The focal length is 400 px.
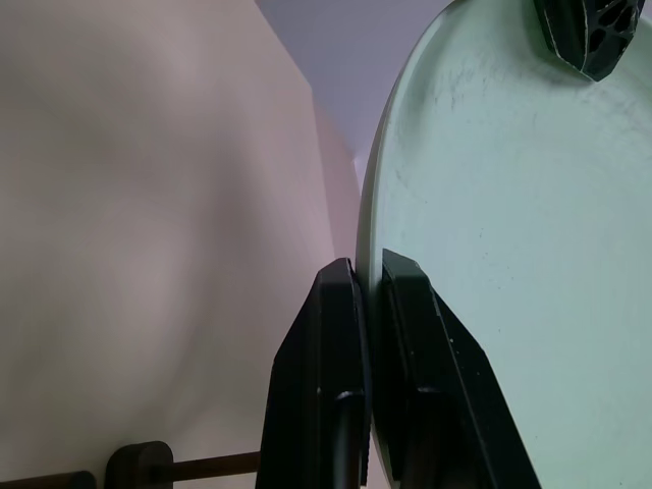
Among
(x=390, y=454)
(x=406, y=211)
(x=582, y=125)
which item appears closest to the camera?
(x=390, y=454)

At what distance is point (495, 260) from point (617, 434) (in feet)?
0.246

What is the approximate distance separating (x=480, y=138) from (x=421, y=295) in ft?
0.262

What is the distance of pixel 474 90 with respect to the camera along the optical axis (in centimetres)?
12.7

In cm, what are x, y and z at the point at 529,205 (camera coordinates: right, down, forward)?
(7.1, -1.4, 13.7)

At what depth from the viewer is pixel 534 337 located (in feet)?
0.418

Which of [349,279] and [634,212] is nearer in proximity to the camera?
[349,279]

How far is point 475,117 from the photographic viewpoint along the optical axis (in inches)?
5.09

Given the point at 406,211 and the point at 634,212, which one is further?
the point at 634,212

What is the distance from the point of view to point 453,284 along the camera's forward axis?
116 mm

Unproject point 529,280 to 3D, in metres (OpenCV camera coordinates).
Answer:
(0.067, 0.012, 0.130)

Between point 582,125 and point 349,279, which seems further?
point 582,125

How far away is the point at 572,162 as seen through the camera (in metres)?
0.151

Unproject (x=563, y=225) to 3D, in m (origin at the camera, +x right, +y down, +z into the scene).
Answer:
(0.087, -0.007, 0.143)

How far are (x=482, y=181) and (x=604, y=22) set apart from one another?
7.3 centimetres

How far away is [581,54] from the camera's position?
14.0 cm

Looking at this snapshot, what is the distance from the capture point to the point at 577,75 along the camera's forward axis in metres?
0.150

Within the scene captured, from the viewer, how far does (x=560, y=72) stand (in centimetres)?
14.6

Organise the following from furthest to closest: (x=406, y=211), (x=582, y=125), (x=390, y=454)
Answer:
(x=582, y=125)
(x=406, y=211)
(x=390, y=454)

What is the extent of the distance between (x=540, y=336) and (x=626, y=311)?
0.154ft

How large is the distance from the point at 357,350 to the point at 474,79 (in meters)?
0.103

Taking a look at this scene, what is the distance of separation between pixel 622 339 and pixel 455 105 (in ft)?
0.343

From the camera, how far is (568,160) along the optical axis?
15.0 centimetres
